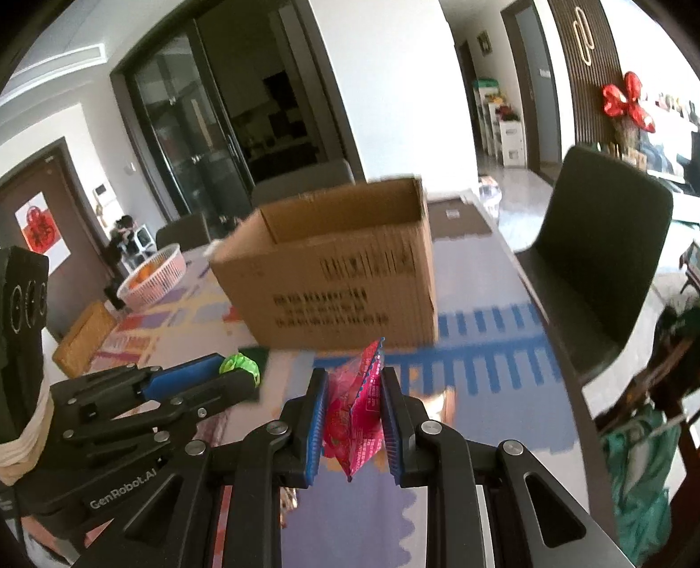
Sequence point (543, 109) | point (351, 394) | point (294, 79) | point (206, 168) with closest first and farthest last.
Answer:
1. point (351, 394)
2. point (294, 79)
3. point (206, 168)
4. point (543, 109)

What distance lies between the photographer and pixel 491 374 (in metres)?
0.242

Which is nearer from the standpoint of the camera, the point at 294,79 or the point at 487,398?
the point at 487,398

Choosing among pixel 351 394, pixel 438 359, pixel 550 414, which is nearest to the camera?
pixel 351 394

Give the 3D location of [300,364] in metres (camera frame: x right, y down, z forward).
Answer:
(-0.061, 0.099, 0.326)

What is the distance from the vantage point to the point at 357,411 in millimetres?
94

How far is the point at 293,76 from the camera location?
127.5 centimetres

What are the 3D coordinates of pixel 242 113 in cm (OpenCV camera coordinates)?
(-148.7, -239.5, 306.7)

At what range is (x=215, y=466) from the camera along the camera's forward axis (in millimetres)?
59

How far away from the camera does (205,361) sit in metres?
0.148

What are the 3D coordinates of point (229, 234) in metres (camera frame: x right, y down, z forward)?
(-0.906, -0.380, 1.908)

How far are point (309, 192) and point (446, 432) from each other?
0.844 meters

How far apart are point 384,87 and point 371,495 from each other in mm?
1444

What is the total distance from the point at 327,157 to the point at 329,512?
5.617 ft

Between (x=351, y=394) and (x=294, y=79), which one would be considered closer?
(x=351, y=394)

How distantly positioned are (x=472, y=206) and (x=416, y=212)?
0.286m

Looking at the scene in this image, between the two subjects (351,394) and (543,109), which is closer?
(351,394)

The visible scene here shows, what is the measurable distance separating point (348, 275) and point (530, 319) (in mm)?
224

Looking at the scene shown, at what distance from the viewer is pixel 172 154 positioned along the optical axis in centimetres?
154.5

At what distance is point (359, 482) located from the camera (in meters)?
0.194

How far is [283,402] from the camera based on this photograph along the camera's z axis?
0.939 feet

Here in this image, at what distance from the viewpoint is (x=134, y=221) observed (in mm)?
1752

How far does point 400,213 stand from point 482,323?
173mm
